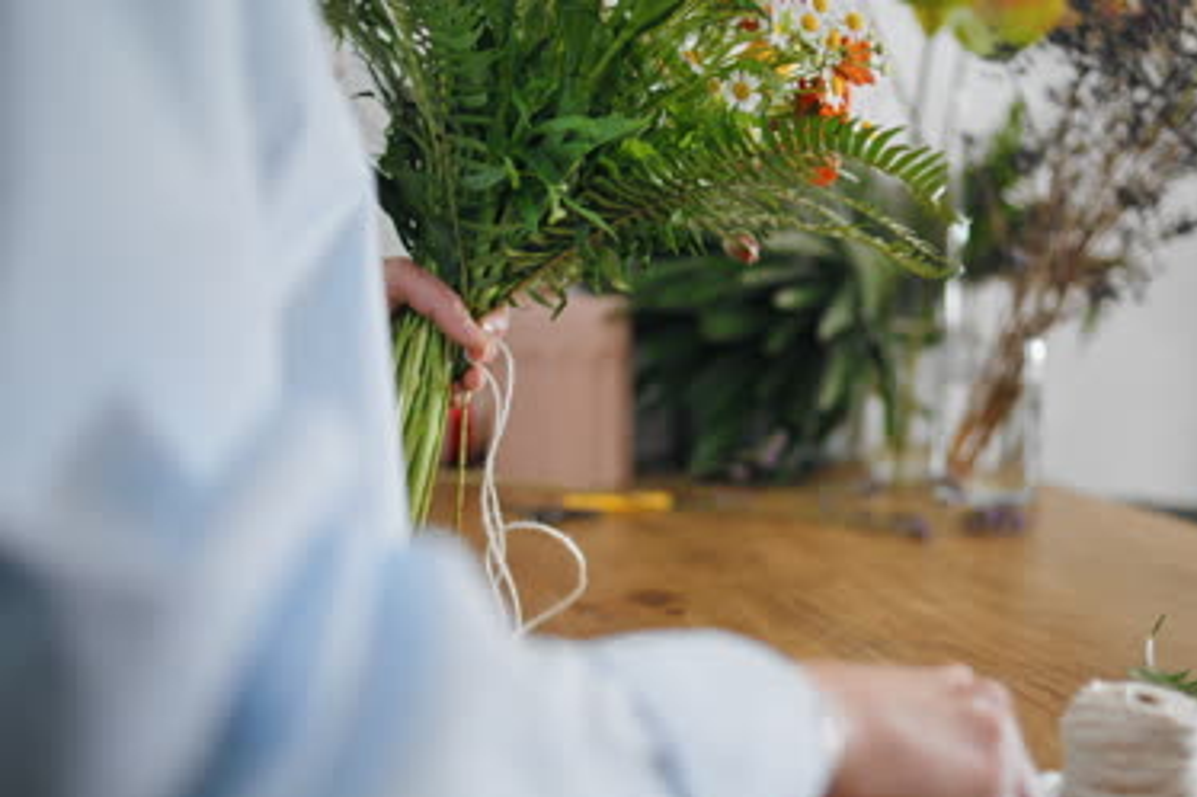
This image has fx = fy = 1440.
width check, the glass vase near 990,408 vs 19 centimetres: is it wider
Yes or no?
No.

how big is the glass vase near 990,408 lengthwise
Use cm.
20.0 centimetres.

